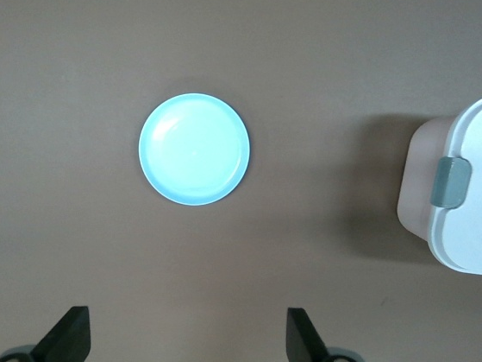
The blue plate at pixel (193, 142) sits 566 millimetres from the camera.
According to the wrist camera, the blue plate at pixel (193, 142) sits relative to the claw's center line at 124 millimetres up.
